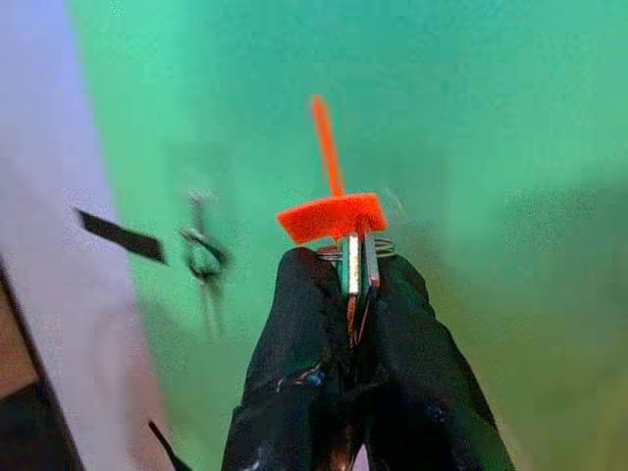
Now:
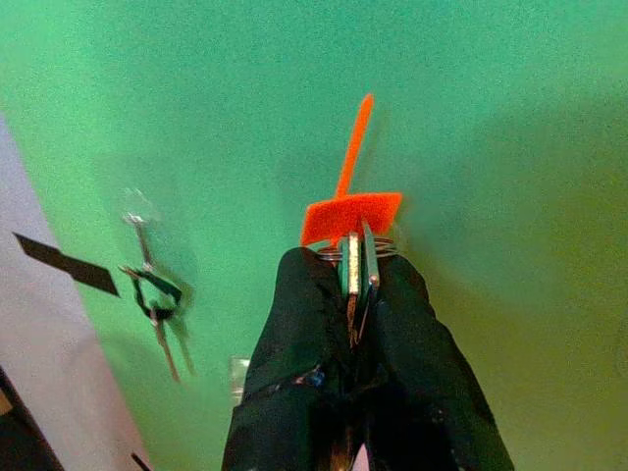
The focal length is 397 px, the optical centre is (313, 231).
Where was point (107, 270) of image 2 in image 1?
[159, 241]
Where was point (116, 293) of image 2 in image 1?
[164, 262]
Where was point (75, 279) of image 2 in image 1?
[127, 250]
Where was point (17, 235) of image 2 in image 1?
[78, 211]
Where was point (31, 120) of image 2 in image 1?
[118, 114]
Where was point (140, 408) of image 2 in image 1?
[166, 372]
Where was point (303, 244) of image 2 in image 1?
on the gripper
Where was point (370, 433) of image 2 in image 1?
on the gripper
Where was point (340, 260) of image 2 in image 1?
on the gripper
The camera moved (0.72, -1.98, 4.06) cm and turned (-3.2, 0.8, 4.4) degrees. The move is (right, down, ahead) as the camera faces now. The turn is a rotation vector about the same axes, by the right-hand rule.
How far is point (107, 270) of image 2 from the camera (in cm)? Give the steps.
Same point in image 1: (159, 241)
Lens distortion: small
With the camera's turn undone = (159, 241) rotated by (3.2, -0.8, -4.4) degrees = (153, 231)
Shift in x = 153 - 107 = 46 px
Pixels from centre = 153 - 313 = -160 px
Depth = (focal length * move right - pixels from centre * move ahead) / shift = (397 * 0.72 - (-160) * 4.06) / 46 = (285.84 - (-649.6)) / 46 = 935.44 / 46 = 20.3 cm
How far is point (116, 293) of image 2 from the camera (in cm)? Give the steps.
Same point in image 1: (164, 262)
Lens distortion: small
With the camera's turn undone = (164, 262) rotated by (3.2, -0.8, -4.4) degrees = (160, 251)
Shift in x = 160 - 116 = 44 px
Pixels from centre = 160 - 313 = -153 px
Depth = (focal length * move right - pixels from centre * move ahead) / shift = (397 * 0.72 - (-153) * 4.06) / 44 = (285.84 - (-621.18)) / 44 = 907.02 / 44 = 20.6 cm
